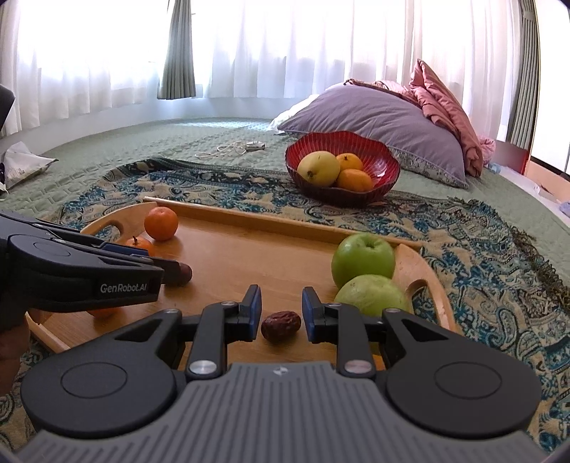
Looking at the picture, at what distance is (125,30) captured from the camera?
3.125ft

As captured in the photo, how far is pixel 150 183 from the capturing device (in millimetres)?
433

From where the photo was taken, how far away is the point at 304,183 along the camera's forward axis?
43.3 centimetres

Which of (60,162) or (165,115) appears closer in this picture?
(60,162)

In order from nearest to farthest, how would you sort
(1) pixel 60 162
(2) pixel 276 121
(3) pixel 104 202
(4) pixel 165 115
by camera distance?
1. (3) pixel 104 202
2. (1) pixel 60 162
3. (2) pixel 276 121
4. (4) pixel 165 115

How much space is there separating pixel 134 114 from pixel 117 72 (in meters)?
0.297

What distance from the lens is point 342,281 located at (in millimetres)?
215

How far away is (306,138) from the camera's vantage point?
0.529 m

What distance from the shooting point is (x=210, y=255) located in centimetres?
26.7

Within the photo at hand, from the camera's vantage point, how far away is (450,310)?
16.7cm

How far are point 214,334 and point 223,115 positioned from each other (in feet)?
5.696

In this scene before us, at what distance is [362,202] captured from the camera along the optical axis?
1.381 ft

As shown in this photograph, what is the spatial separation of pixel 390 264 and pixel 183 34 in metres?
1.709

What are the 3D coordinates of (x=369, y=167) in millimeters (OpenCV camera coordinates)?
(168, -116, 484)

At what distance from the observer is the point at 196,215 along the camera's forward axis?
0.327 m

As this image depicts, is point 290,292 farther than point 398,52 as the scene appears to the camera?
No

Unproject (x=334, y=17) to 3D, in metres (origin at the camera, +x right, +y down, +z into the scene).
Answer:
(0.292, -1.182, 1.129)

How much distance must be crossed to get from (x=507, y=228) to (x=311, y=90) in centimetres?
130.8

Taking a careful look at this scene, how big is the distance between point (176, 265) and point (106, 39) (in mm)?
1436

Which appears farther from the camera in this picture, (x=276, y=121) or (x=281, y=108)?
(x=281, y=108)

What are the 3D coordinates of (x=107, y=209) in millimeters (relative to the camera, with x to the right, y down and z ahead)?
(-273, -28, 350)

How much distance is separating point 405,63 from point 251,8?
37.84 inches

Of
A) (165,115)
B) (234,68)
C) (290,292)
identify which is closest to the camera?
(290,292)
